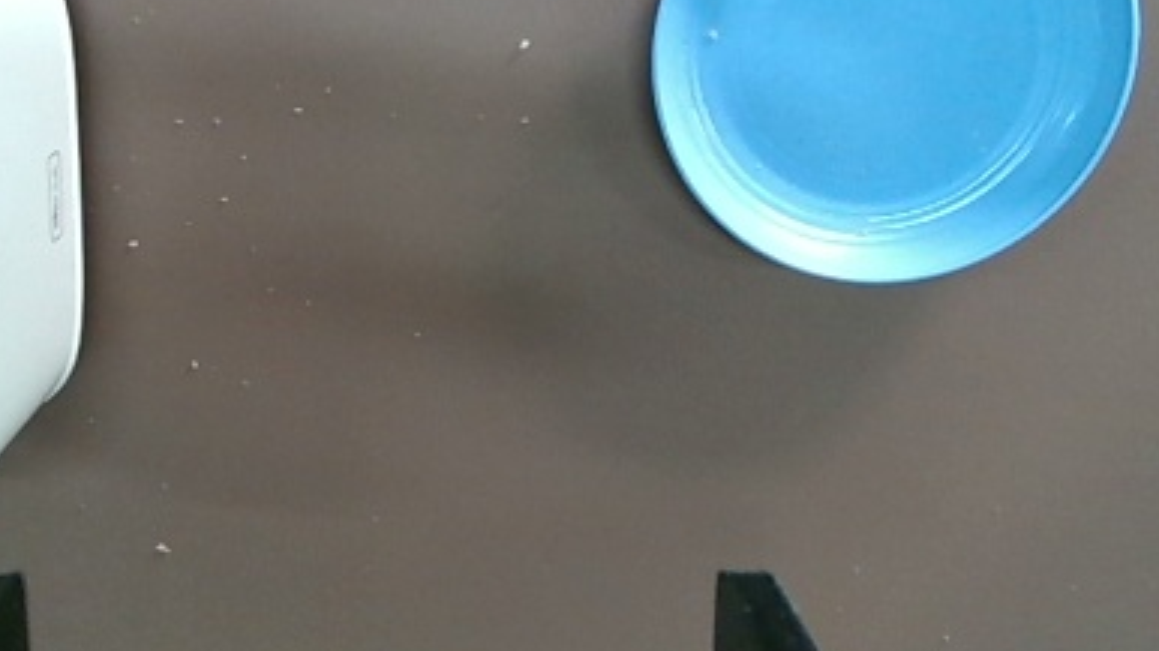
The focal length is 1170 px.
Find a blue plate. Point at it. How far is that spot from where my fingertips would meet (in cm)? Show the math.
Where the fingertips would meet: pixel (375, 595), depth ~ 16.4 cm
Blue plate: pixel (896, 40), depth ~ 49.4 cm
Forward = object depth - fingertip depth = 49.4 - 16.4 = 33.0 cm
Right of the fingertips ~ 20.1 cm
Down from the fingertips ~ -11.1 cm
Straight-line distance = sqrt(forward**2 + right**2 + down**2) = sqrt(33.0**2 + 20.1**2 + (-11.1)**2) = 40.2 cm
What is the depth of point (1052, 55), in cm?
48.8
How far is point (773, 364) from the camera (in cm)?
53.9
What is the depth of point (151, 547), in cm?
57.1
